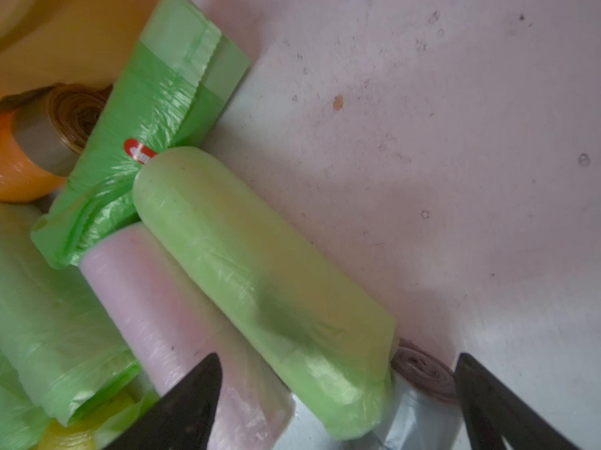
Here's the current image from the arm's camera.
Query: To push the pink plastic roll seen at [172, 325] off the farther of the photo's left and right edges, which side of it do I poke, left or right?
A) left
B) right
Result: A
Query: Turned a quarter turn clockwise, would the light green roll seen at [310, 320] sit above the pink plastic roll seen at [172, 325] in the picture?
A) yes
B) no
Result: B
